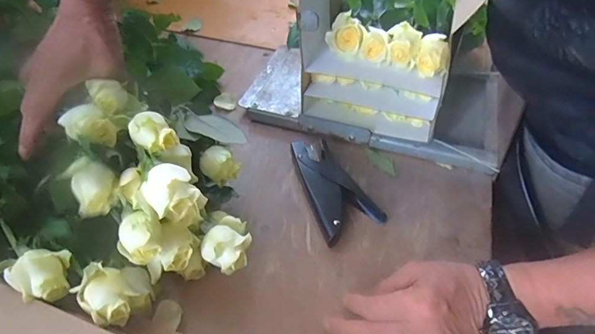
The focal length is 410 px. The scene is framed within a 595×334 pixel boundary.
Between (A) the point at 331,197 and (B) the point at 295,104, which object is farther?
(B) the point at 295,104

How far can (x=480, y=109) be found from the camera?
0.611m

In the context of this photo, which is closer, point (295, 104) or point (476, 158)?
point (476, 158)

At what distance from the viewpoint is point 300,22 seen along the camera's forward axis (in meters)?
0.482

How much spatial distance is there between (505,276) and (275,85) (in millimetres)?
414

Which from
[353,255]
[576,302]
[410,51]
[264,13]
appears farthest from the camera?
[264,13]

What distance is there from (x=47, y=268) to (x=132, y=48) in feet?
1.080

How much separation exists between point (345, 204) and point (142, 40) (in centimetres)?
35.8

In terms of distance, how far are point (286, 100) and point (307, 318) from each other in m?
0.322

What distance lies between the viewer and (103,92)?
0.388 meters

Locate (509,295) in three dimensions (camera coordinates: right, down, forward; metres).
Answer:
(0.180, 0.109, 0.361)

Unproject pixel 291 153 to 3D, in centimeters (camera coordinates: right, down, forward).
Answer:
(-0.8, -1.8, 55.7)

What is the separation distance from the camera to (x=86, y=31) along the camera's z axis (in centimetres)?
38.2

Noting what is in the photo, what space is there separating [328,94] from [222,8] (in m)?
0.450

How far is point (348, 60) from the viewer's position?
1.747ft

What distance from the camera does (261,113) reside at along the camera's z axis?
59.8cm

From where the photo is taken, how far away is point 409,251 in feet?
1.520

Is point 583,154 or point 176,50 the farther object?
point 176,50

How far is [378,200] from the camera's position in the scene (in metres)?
0.512

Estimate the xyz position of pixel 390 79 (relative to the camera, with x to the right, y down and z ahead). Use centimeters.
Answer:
(11.9, -11.3, 53.0)

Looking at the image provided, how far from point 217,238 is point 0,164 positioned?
0.820 feet

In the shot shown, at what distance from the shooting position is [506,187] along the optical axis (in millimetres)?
517

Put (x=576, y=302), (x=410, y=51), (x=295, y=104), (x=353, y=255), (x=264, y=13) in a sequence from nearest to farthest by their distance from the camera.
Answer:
(x=576, y=302) < (x=353, y=255) < (x=410, y=51) < (x=295, y=104) < (x=264, y=13)
